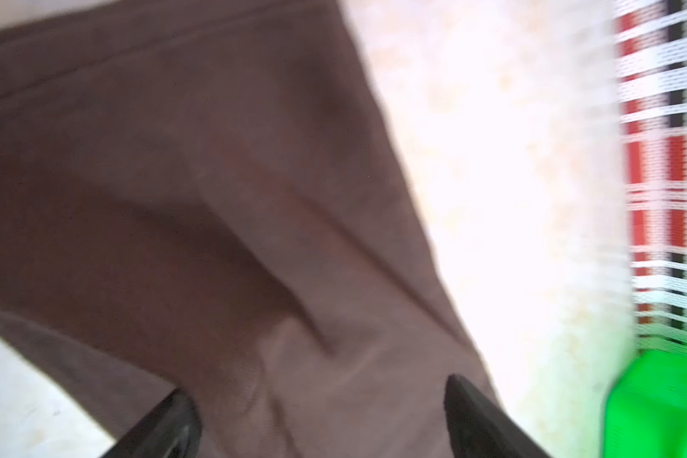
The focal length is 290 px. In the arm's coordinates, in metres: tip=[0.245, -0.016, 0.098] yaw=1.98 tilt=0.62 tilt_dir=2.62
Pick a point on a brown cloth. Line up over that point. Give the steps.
Brown cloth: pixel (162, 199)
Spot straight below the gripper: (252, 306)
Error right in the picture ≈ -0.043 m
Error up in the picture ≈ 0.059 m
Picture right, in the arm's axes = (cos(yaw), sin(yaw)) = (cos(1.98), sin(1.98)) = (-0.398, 0.917)
Picture up, in the arm's axes = (-sin(yaw), cos(yaw)) = (-0.917, -0.398)
Move = error right × picture right + error up × picture up = -0.043 × (-0.398, 0.917) + 0.059 × (-0.917, -0.398) = (-0.037, -0.063) m
Goal = tip + move = (0.245, -0.016) + (-0.037, -0.063) = (0.208, -0.079) m
Distance to move = √((-0.037)² + (-0.063)²) = 0.073 m
Lined up to begin with (within 0.02 m)? 0.073 ≥ 0.02, so no
